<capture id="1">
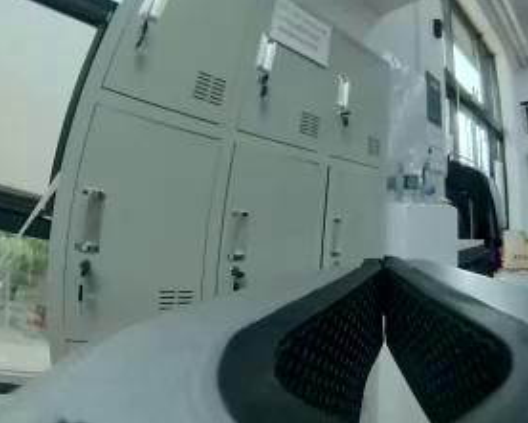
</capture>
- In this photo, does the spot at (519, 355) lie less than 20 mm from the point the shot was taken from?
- No
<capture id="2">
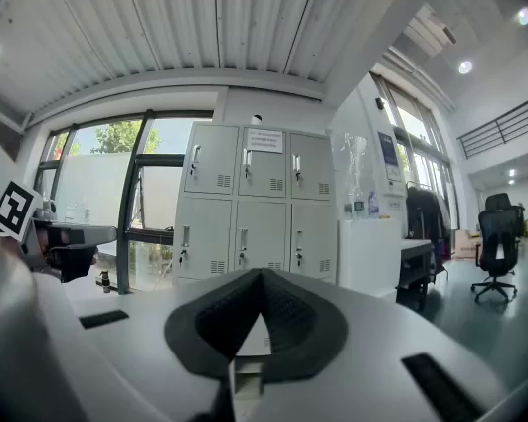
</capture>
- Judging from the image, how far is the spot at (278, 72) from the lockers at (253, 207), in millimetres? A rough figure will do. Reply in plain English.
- Between the spot at (278, 72) and the lockers at (253, 207), the distance is 1646 mm.
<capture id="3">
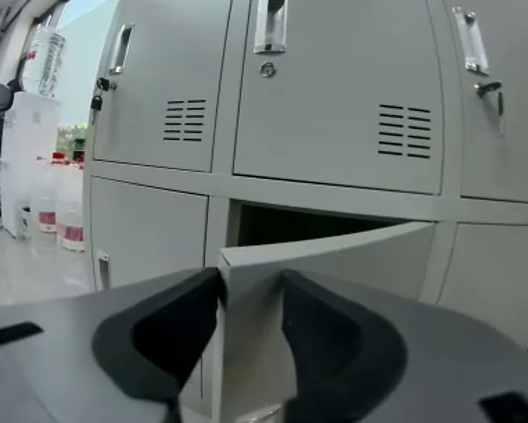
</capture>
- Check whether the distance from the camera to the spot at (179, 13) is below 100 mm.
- No
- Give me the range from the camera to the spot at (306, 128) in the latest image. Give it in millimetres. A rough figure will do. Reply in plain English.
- From where the picture was taken, the spot at (306, 128) in the latest image is about 231 mm away.
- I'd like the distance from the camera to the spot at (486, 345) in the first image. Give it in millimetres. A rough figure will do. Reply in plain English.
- The picture puts the spot at (486, 345) in the first image at a depth of 58 mm.
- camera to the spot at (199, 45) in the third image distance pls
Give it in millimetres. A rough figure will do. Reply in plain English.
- Along the camera's viewing axis, the spot at (199, 45) in the third image is 235 mm out.
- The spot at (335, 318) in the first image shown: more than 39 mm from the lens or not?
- Yes
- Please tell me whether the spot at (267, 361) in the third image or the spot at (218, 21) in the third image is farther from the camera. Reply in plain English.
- For the spot at (267, 361) in the third image versus the spot at (218, 21) in the third image, the deeper object is the spot at (218, 21) in the third image.
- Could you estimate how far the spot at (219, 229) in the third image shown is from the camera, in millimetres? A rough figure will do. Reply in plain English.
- Along the camera's viewing axis, the spot at (219, 229) in the third image shown is 276 mm out.
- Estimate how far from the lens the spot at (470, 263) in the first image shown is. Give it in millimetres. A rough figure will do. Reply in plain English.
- The distance between the lens and the spot at (470, 263) in the first image shown is 1519 mm.
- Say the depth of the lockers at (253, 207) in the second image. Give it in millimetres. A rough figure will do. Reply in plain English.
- Along the camera's viewing axis, the lockers at (253, 207) in the second image is 772 mm out.
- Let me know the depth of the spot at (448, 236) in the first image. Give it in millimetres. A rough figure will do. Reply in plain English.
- The estimated depth of the spot at (448, 236) in the first image from the camera is 1147 mm.
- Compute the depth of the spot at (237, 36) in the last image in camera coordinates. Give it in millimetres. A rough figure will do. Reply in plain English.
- The distance between the lens and the spot at (237, 36) in the last image is 223 mm.
